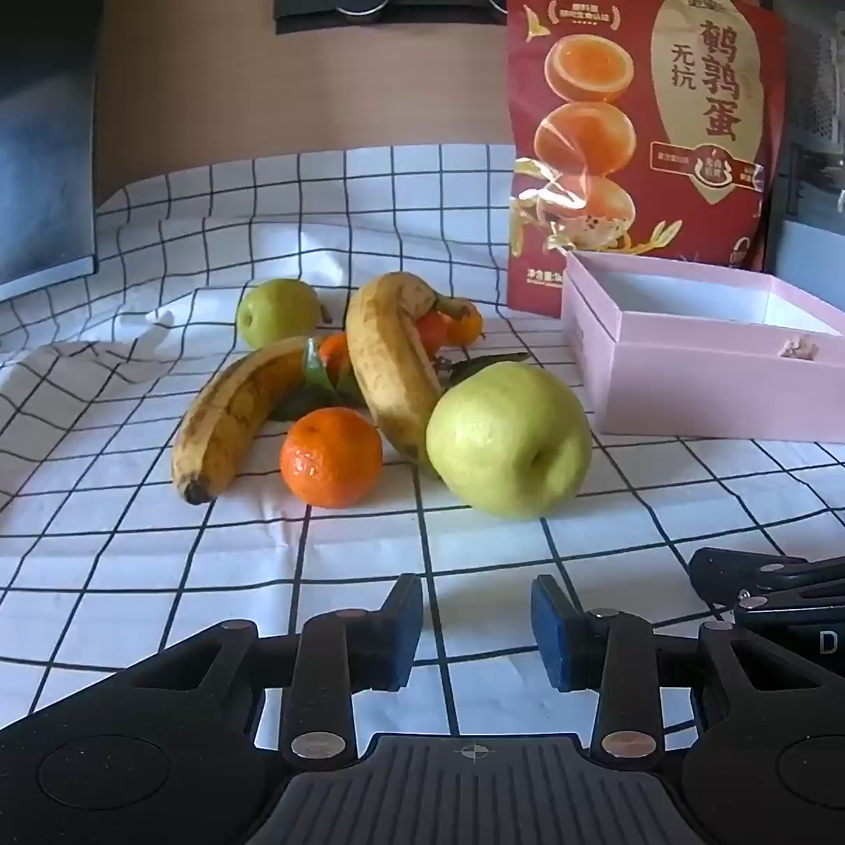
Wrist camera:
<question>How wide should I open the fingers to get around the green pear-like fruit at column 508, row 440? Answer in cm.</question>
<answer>Just about 5.8 centimeters.</answer>
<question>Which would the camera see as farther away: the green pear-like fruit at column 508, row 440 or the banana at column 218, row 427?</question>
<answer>The banana is farther.</answer>
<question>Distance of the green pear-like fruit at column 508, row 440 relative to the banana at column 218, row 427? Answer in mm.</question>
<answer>132 millimeters</answer>
